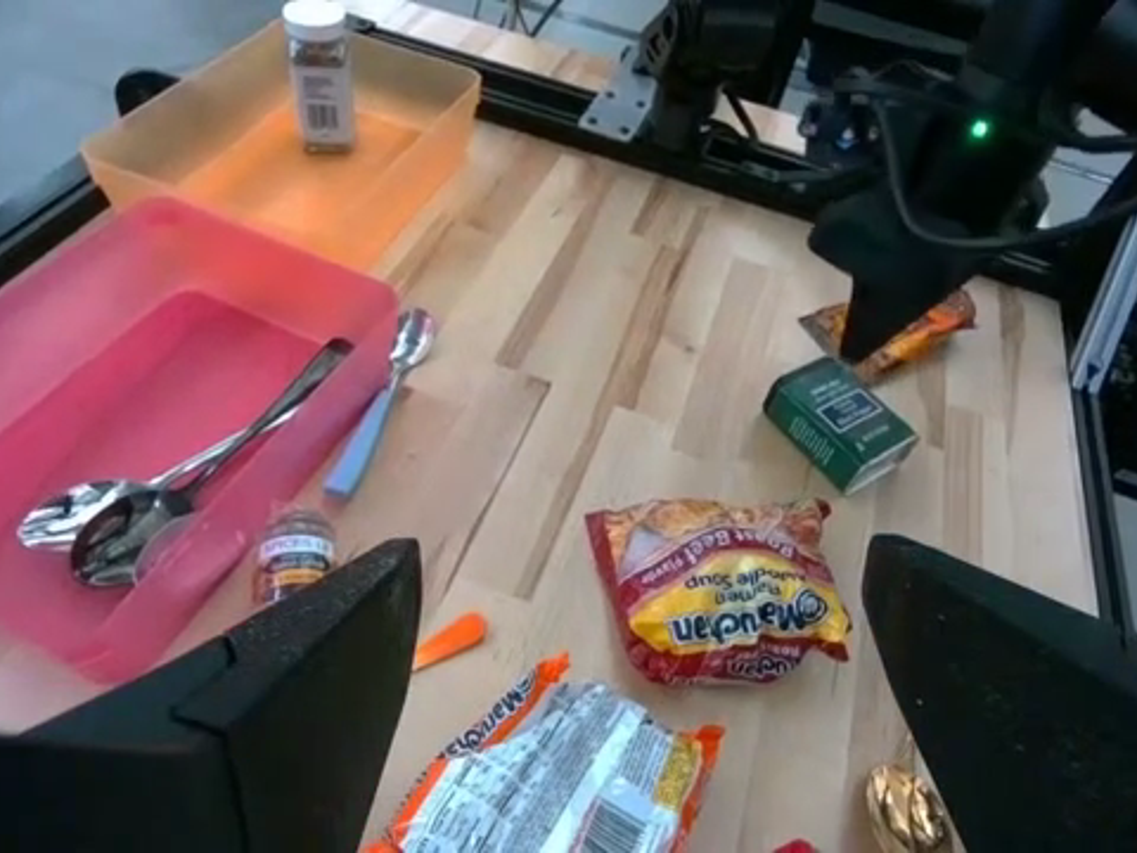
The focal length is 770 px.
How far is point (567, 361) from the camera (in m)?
0.530
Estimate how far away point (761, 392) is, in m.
0.535
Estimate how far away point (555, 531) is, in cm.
44.2
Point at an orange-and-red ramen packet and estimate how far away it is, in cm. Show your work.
Location: (714, 567)
Edge pixels: (609, 594), (834, 587)
Size in the image = √((834 − 609)² + (594 − 587)²) = 225 px
Actual size ≈ 11.4 cm
Distance = focal length × actual size ÷ size in the image = 770 × 11.4 ÷ 225 = 39.0 cm
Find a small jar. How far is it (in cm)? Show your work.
Location: (335, 110)
Edge pixels: (291, 80), (352, 71)
Size in the image = √((352 − 291)² + (80 − 71)²) = 62 px
Actual size ≈ 4.7 cm
Distance = focal length × actual size ÷ size in the image = 770 × 4.7 ÷ 62 = 58.4 cm
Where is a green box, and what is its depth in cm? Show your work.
Location: (856, 439)
Edge pixels: (789, 372), (888, 471)
Size in the image = √((888 − 789)² + (471 − 372)²) = 140 px
Actual size ≈ 8.8 cm
Distance = focal length × actual size ÷ size in the image = 770 × 8.8 ÷ 140 = 48.4 cm
